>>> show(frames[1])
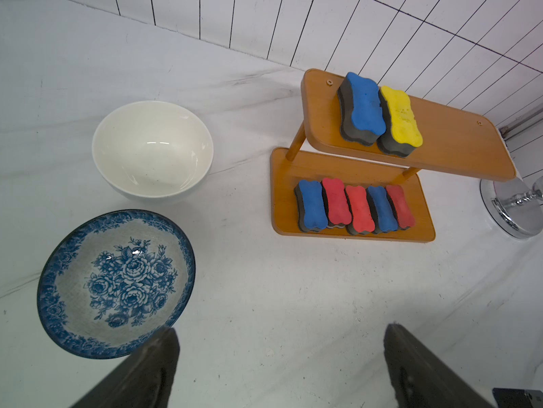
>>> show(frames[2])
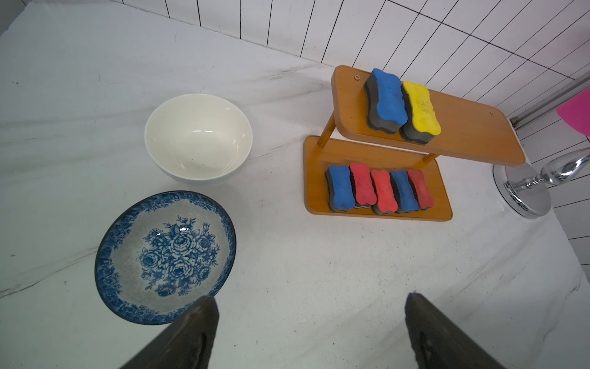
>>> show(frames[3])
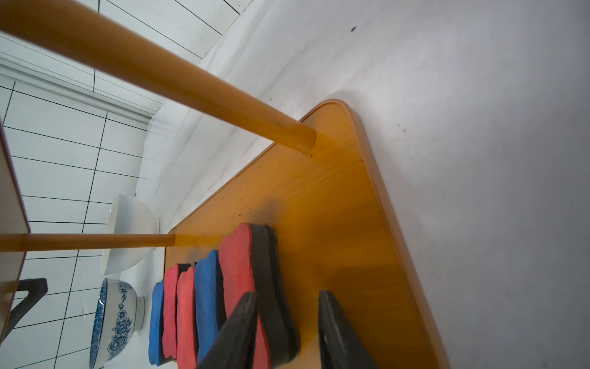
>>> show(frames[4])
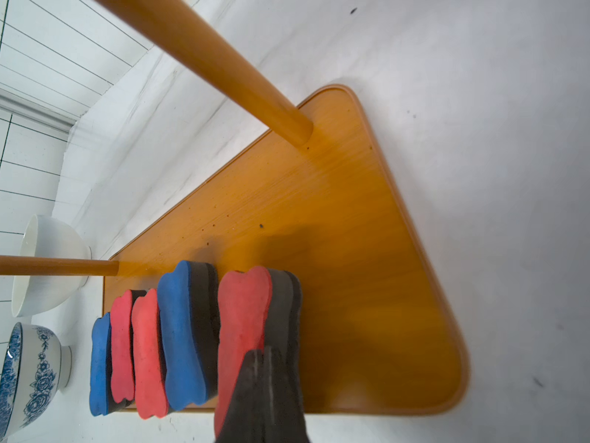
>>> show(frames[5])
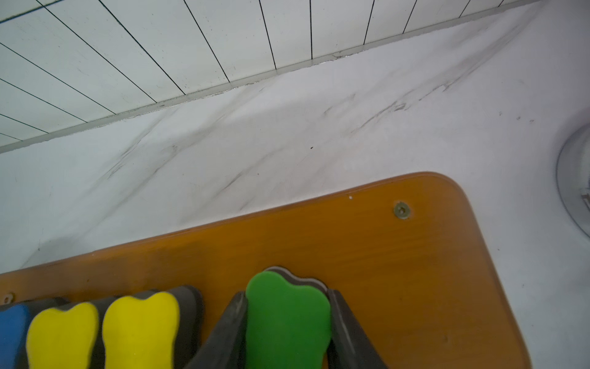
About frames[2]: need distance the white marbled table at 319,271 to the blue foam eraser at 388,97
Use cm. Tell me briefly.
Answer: 22.4 centimetres or so.
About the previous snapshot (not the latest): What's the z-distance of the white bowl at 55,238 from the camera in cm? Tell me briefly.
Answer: About 26.2 centimetres.
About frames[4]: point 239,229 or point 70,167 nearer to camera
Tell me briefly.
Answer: Point 239,229 sits closer.
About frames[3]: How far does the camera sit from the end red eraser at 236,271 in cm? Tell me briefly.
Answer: Its depth is about 11.9 centimetres.
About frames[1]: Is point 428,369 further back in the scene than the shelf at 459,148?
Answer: No.
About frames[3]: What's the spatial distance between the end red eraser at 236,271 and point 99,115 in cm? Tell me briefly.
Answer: Somewhere around 72.9 centimetres.
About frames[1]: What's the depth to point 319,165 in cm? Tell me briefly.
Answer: The depth is 37.7 centimetres.
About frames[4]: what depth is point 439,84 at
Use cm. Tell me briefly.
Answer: Around 11.3 centimetres.
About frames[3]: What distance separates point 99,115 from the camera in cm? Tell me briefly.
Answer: It's about 59.0 centimetres away.
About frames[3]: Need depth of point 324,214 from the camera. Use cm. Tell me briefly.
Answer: Somewhere near 10.8 centimetres.
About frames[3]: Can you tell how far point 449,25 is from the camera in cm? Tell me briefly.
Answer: 8.9 centimetres.
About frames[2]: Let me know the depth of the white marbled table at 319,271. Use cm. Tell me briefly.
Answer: Somewhere near 29.1 centimetres.
